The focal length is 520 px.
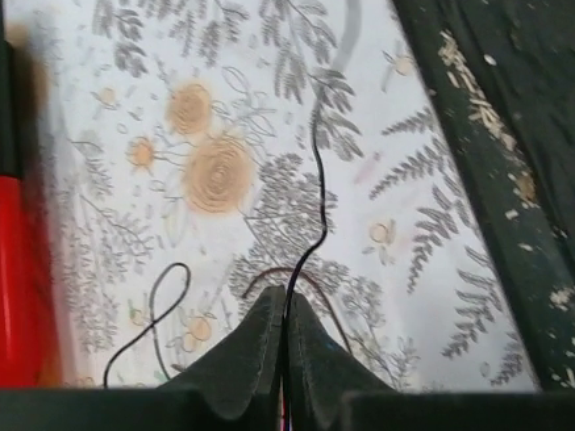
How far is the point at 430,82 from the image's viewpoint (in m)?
0.221

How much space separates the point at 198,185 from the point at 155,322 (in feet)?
0.246

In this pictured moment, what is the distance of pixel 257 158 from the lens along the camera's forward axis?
0.253 metres

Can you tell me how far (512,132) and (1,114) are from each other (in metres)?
0.278

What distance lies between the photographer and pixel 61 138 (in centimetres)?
32.3

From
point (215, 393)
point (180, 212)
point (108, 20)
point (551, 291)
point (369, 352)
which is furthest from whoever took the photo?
point (108, 20)

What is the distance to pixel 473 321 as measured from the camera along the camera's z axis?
196mm

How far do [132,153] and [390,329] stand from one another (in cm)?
17.4

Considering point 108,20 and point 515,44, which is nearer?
point 515,44

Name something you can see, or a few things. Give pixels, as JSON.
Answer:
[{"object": "thin dark cable", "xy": [323, 201]}]

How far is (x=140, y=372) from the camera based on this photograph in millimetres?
269

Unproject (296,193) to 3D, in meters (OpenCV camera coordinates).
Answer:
(0.004, -0.010, 0.240)

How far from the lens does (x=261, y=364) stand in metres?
0.088

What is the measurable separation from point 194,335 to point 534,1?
0.692 feet

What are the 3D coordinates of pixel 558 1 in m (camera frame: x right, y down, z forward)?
(0.105, -0.083, 0.202)

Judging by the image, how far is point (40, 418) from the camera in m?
0.032

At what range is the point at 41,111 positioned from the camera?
1.103 ft
